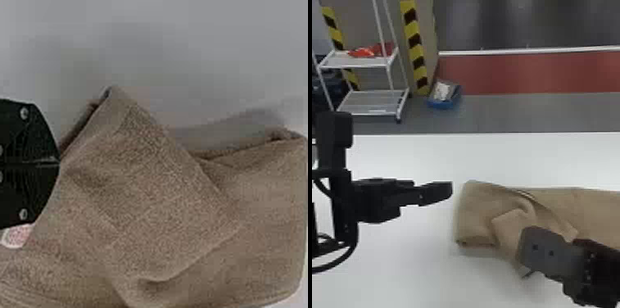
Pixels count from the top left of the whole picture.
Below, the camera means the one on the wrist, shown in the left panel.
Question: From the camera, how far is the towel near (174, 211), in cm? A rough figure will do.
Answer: Roughly 24 cm.

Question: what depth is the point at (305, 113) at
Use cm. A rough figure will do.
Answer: Roughly 28 cm.

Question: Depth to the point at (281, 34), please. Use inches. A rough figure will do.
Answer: Roughly 10 in.

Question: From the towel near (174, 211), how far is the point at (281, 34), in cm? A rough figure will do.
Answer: Roughly 15 cm.

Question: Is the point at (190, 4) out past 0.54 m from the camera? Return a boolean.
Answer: False

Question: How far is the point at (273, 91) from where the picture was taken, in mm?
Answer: Roughly 266 mm.

